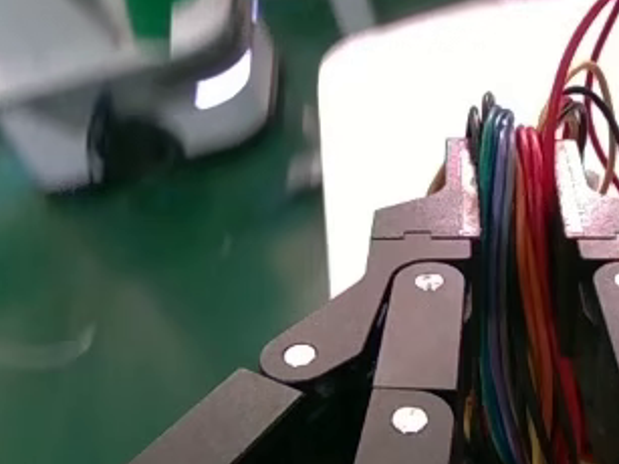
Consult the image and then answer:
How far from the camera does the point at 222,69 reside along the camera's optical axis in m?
1.96

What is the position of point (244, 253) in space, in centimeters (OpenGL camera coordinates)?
(-12.3, -4.0, -184.5)

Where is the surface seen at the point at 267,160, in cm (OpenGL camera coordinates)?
(-9.0, 16.6, -205.1)

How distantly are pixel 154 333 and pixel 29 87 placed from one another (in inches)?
24.38

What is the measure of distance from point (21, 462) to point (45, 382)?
17.7cm

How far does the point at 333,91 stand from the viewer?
89.3 cm

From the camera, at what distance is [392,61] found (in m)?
0.89

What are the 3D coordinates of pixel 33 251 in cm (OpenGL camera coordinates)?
(-62.2, -3.8, -216.0)

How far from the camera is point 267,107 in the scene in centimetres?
206.3

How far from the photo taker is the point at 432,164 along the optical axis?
0.75 m

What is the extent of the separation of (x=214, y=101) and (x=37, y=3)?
0.41 meters

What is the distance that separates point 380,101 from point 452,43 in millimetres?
105

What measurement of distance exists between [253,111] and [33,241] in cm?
60.7

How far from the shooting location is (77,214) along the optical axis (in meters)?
2.20

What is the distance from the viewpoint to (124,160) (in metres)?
2.11

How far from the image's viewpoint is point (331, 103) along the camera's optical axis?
878 millimetres

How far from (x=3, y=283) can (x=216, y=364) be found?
70.4 centimetres

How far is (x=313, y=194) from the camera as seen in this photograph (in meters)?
1.88
